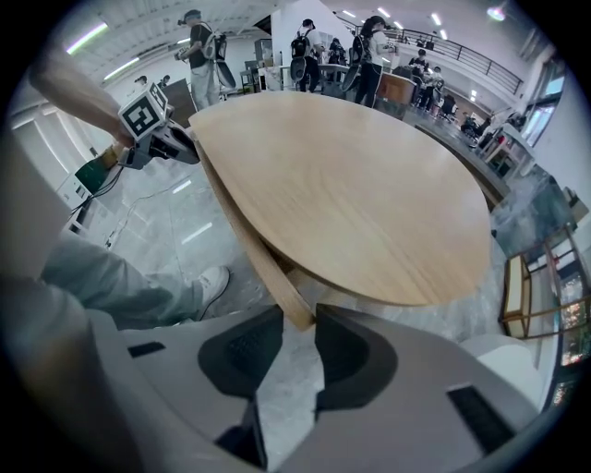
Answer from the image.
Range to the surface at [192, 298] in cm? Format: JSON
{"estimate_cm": 35.4}

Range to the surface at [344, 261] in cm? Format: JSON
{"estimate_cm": 8.4}

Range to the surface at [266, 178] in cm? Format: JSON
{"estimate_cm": 12.2}

